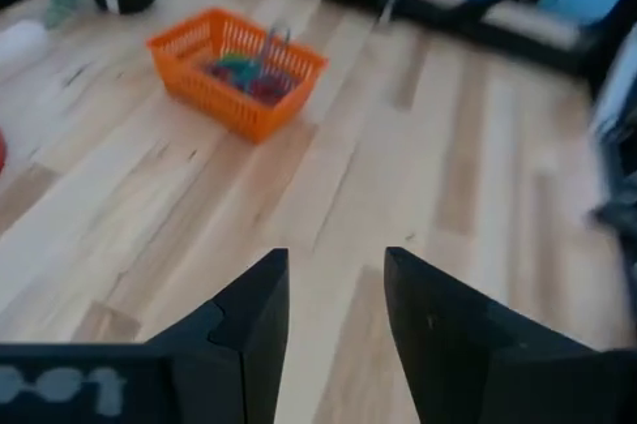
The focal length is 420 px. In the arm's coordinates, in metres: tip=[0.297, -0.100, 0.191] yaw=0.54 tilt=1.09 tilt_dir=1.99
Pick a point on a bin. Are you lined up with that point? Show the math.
Bin: at (229, 90)
Spot straight below the gripper: below the image
Offset right in the image ~ -0.048 m
Offset up in the image ~ 0.268 m
Image right, in the arm's axes = (cos(yaw), sin(yaw)) = (cos(0.54), sin(0.54)) = (0.858, 0.514)
Image up, in the arm's axes = (-sin(yaw), cos(yaw)) = (-0.514, 0.858)
Move = offset right * image right + offset up * image up = -0.048 * (0.858, 0.514) + 0.268 * (-0.514, 0.858) = (-0.179, 0.205) m
Goal = tip + move = (0.297, -0.100) + (-0.179, 0.205) = (0.118, 0.105) m
Distance to move = sqrt((-0.179)**2 + 0.205**2) = 0.272 m
Lined up (within 0.02 m)? 0.272 >= 0.02, so no
